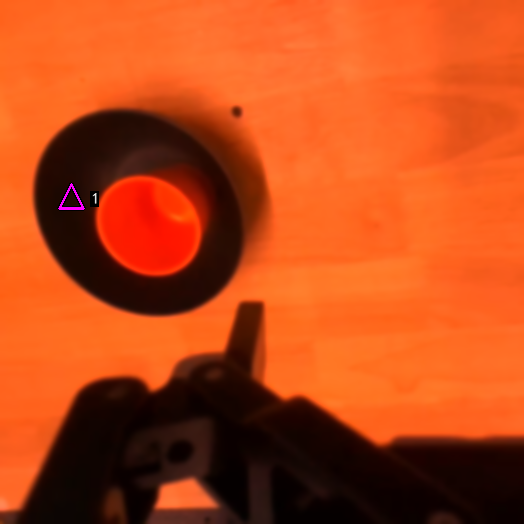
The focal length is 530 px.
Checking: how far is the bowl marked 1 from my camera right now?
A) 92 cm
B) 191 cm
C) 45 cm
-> C
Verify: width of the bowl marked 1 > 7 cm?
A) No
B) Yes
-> B
